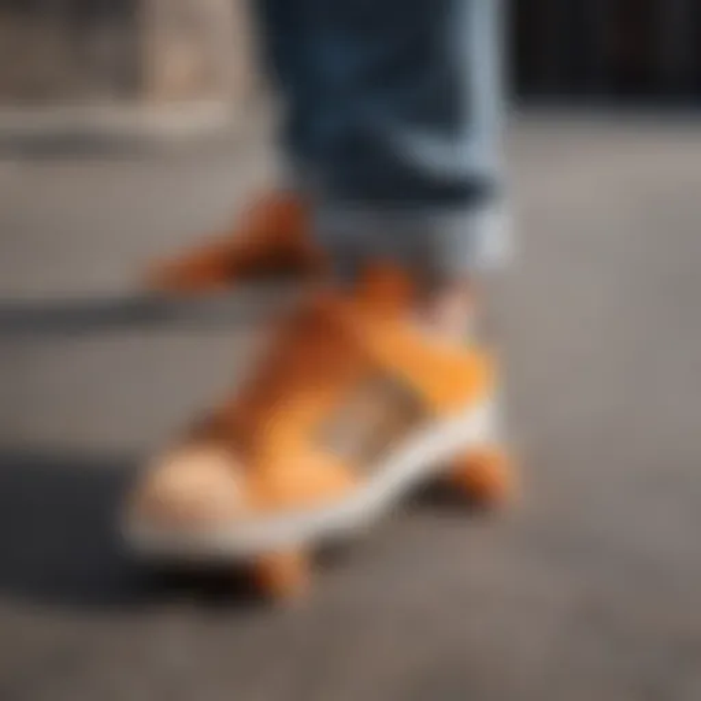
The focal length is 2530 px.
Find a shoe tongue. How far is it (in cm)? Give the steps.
Location: (385, 289)
Endpoints: (358, 282), (414, 296)
Size in pixels = √((414 − 358)² + (296 − 282)²) = 58 px
Real size ≈ 3.9 cm
Depth = focal length × real size ÷ size in pixels = 2530 × 3.9 ÷ 58 = 170.1 cm
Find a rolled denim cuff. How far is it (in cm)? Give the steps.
Location: (418, 238)
Endpoints: (314, 234), (512, 243)
Size in pixels = √((512 − 314)² + (243 − 234)²) = 198 px
Real size ≈ 13.4 cm
Depth = focal length × real size ÷ size in pixels = 2530 × 13.4 ÷ 198 = 171.2 cm
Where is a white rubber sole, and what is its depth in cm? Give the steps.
Location: (333, 515)
Endpoints: (147, 556), (494, 436)
Size in pixels = √((494 − 147)² + (556 − 436)²) = 367 px
Real size ≈ 23.7 cm
Depth = focal length × real size ÷ size in pixels = 2530 × 23.7 ÷ 367 = 163.4 cm
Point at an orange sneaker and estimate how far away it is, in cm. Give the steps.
Location: (325, 441)
Endpoints: (133, 545), (486, 353)
Size in pixels = √((486 − 133)² + (545 − 353)²) = 402 px
Real size ≈ 26.4 cm
Depth = focal length × real size ÷ size in pixels = 2530 × 26.4 ÷ 402 = 166.1 cm
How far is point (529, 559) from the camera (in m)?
1.64
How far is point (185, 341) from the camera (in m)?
2.17
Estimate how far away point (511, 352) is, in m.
2.14
